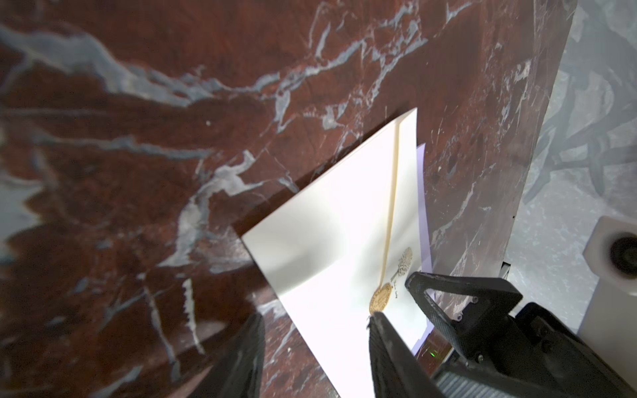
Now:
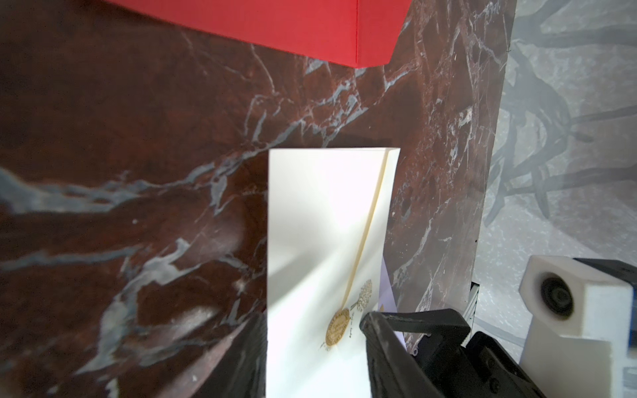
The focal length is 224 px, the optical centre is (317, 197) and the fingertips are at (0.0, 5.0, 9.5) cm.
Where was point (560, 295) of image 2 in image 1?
[633, 254]
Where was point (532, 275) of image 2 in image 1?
[602, 237]
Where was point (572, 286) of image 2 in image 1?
out of view
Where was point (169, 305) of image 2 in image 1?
[235, 218]
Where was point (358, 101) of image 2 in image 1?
[419, 30]
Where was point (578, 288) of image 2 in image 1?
out of view
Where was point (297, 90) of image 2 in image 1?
[361, 4]
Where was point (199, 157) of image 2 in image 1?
[267, 64]
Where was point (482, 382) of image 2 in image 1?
[533, 345]
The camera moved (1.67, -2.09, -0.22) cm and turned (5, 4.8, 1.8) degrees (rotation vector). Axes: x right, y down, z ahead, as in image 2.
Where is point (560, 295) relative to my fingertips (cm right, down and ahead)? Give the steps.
Same point in image 1: (633, 254)
Lens distortion: small
Corrected for the turn = (633, 254) rotated by (-5, -4.8, -1.8) degrees = (591, 259)
Parallax in y = 259 - 295 = -36 px
Pixels from centre = 259 - 197 = 62 px
Depth = (focal length × move down - pixels from centre × move ahead) / parallax = (224 × (-2.09) - 62 × (-0.22)) / (-36) = (-468.16 - (-13.64)) / (-36) = -454.52 / (-36) = 12.6 cm
Right of the camera ≈ 13.8 cm
Down from the camera ≈ 5.2 cm
Offset = (right, down, depth) - fingertips = (13.8, 5.2, 12.6) - (0.0, 5.0, 9.5) = (13.8, 0.2, 3.1) cm
Between the fingers? no
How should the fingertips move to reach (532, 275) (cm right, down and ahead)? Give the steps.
Same point in image 1: (602, 237)
Lens distortion: small
Corrected for the turn = (602, 237) rotated by (-5, -4.8, -1.8) degrees = (563, 245)
Parallax in x = 563 - 532 = 31 px
Pixels from centre = 563 - 317 = 246 px
Depth = (focal length × move right - pixels from centre × move ahead) / parallax = (224 × 1.67 - 246 × (-0.22)) / 31 = (374.08 - (-54.12)) / 31 = 428.2 / 31 = 13.8 cm
Right of the camera ≈ 13.4 cm
Down from the camera ≈ 4.5 cm
Offset = (right, down, depth) - fingertips = (13.4, 4.5, 13.8) - (0.0, 5.0, 9.5) = (13.4, -0.5, 4.3) cm
Between the fingers? no
